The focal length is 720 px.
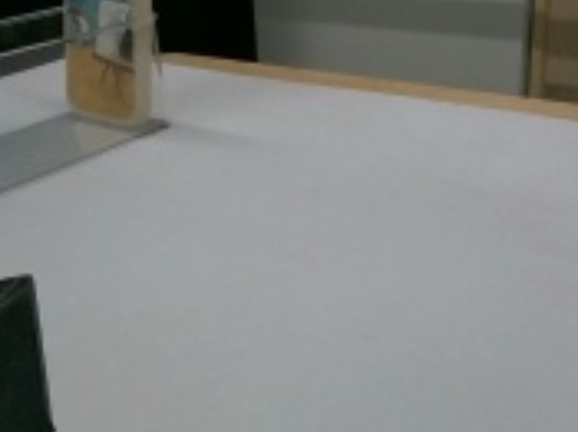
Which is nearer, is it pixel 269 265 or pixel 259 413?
pixel 259 413

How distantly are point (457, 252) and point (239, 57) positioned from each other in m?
1.490

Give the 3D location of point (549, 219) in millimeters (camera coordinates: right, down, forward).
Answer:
(119, 2, 323)

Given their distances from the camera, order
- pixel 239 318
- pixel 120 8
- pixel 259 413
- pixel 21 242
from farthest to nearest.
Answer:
pixel 120 8 → pixel 21 242 → pixel 239 318 → pixel 259 413

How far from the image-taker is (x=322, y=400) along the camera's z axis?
0.227 metres

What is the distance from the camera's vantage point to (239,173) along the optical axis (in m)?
0.406

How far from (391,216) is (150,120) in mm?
211

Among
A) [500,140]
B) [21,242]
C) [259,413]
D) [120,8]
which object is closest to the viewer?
[259,413]

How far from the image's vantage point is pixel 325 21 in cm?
177.4

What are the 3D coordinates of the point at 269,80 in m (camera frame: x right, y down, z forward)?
(-0.015, -0.106, 0.576)

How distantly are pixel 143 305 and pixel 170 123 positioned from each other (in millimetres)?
235

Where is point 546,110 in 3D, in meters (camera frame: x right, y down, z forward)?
(0.183, -0.075, 0.507)

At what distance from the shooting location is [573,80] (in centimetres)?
149.8

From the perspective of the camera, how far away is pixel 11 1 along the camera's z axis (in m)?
1.380

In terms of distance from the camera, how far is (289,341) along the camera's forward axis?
0.257 meters

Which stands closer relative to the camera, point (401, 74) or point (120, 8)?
point (120, 8)

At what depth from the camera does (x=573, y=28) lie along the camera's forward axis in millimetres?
1452

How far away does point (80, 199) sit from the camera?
0.390 metres

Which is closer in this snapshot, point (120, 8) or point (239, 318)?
point (239, 318)

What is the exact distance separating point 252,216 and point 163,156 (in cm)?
10.8

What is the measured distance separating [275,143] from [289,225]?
115mm

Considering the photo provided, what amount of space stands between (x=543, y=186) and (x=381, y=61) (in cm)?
140.4

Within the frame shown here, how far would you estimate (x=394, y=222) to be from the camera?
0.334m
